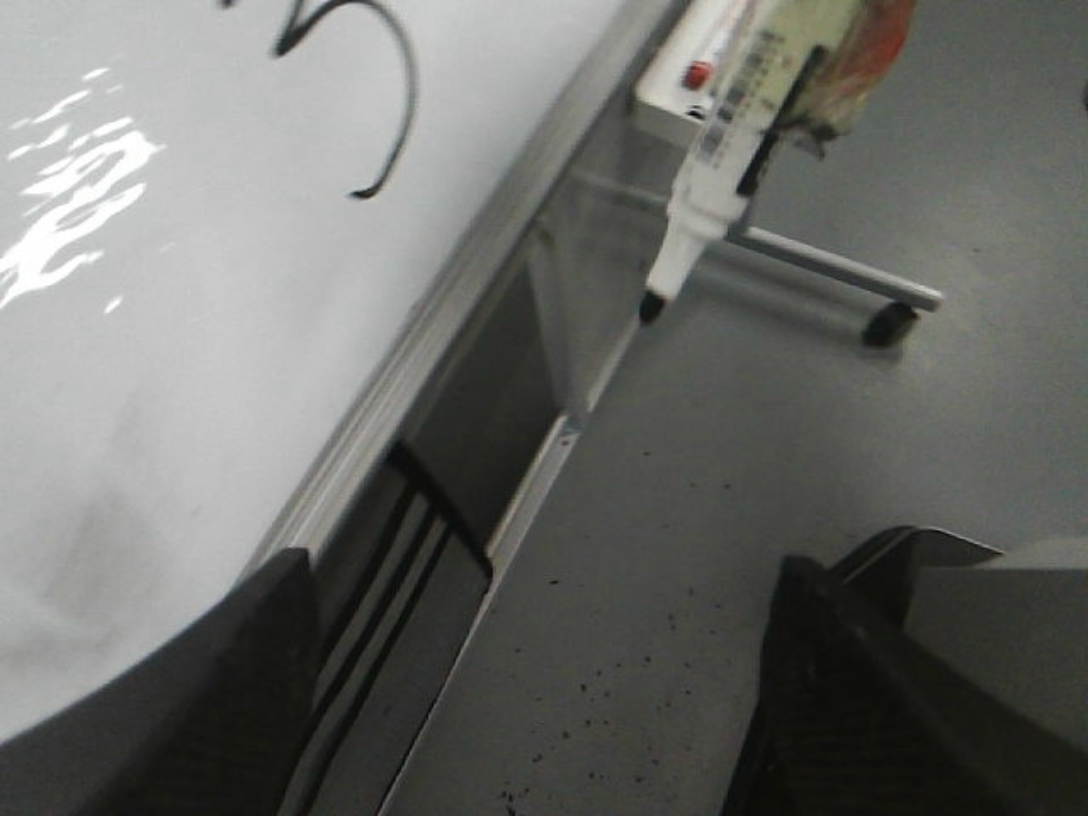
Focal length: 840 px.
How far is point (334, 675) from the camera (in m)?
0.41
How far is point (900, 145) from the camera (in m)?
1.28
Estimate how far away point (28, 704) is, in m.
0.22
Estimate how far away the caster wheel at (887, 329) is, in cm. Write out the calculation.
Physical size ≈ 6.7 cm
Edges: (874, 346), (906, 306)
Apparent size = √((906 − 874)² + (346 − 306)²) = 51 px
Distance from the camera = focal length × physical size / apparent size = 840 × 6.7 / 51 = 110.4 cm
